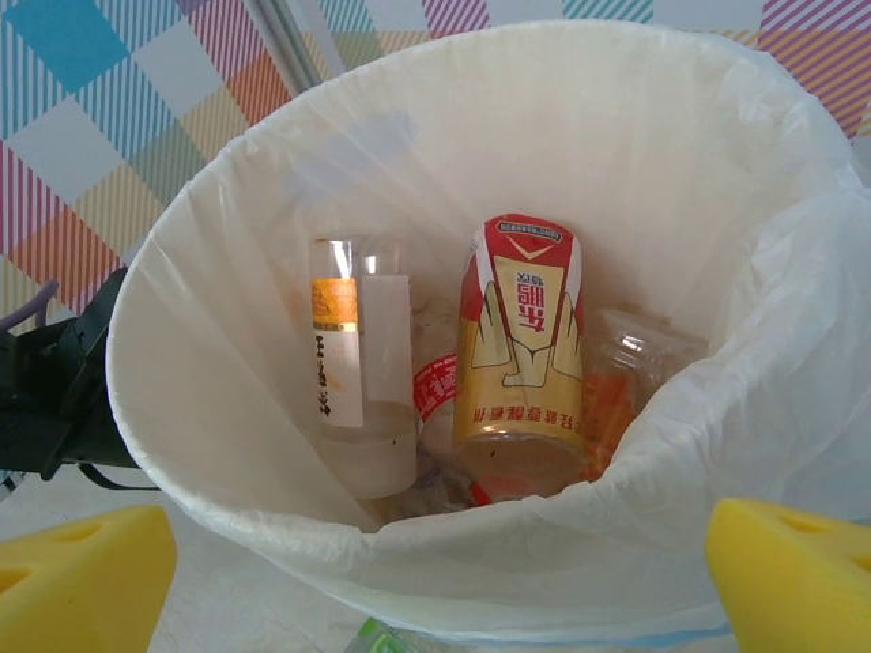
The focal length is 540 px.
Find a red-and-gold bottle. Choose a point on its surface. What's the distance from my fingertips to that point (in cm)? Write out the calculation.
Where the fingertips would meet: pixel (437, 529), depth ≈ 9.3 cm
Red-and-gold bottle: pixel (519, 354), depth ≈ 25.9 cm
Ahead = object depth - fingertip depth = 25.9 - 9.3 = 16.6 cm
Right of the fingertips ≈ 4.2 cm
Down from the fingertips ≈ -2.2 cm
Total distance = √(ahead² + right² + down²) = √(16.6² + 4.2² + (-2.2)²) = 17.3 cm
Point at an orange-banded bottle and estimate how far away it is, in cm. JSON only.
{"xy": [359, 367], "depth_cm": 29.8}
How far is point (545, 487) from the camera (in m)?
0.27
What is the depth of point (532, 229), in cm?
30.7
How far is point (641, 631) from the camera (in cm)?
16.0
